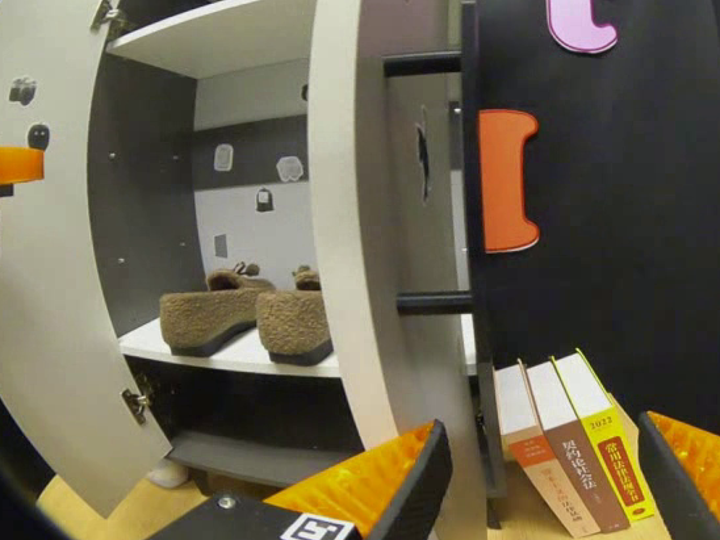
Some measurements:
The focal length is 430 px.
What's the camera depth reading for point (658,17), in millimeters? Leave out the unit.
609
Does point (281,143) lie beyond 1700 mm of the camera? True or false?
false
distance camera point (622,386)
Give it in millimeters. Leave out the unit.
803
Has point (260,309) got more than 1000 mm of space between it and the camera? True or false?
false
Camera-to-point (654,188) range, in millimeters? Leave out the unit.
695
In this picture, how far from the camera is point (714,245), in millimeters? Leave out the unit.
670
